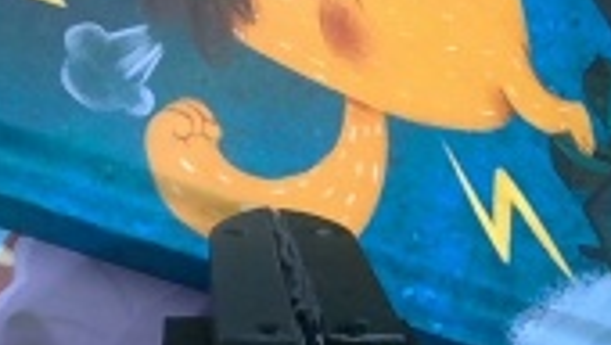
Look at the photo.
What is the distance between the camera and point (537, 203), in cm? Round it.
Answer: 13
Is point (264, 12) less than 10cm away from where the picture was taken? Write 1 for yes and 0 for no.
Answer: 0
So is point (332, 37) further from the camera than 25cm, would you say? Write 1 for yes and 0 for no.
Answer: 0
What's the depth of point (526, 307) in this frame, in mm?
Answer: 117
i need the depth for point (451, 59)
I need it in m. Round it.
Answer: 0.14
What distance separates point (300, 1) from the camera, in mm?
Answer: 133
